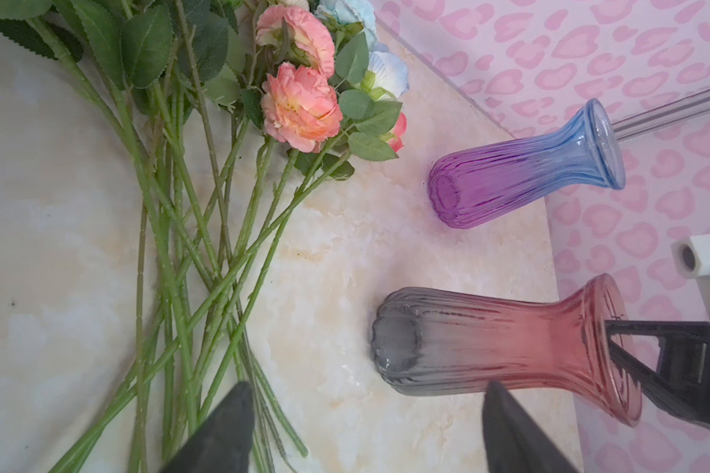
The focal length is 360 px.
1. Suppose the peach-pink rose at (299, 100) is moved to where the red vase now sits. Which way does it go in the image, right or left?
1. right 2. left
1
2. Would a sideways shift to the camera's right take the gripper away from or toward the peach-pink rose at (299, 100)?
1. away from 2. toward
1
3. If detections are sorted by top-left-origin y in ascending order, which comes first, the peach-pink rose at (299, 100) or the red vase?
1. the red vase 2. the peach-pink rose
2
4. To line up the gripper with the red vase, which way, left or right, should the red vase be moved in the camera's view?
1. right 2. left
2
